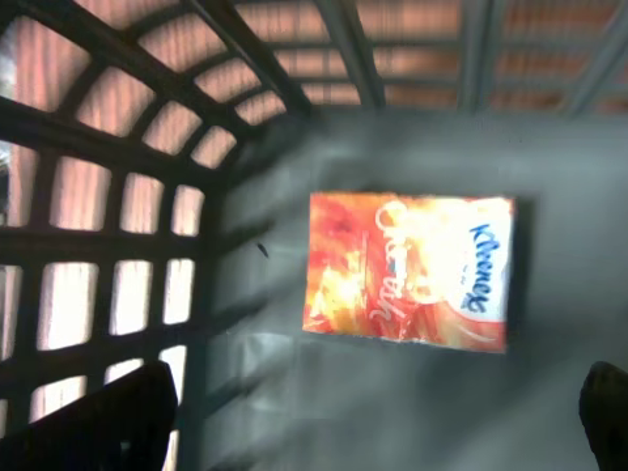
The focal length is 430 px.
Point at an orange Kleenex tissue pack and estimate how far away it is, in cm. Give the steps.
Location: (408, 274)
Endpoints: (309, 264), (509, 275)
Size in the image = √((509 - 309)² + (275 - 264)²) = 200 px
Physical size ≈ 7.1 cm
Depth = focal length × physical size / size in the image = 430 × 7.1 / 200 = 15.3 cm
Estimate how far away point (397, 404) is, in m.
0.180
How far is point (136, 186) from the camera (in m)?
0.143
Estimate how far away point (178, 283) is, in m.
0.170
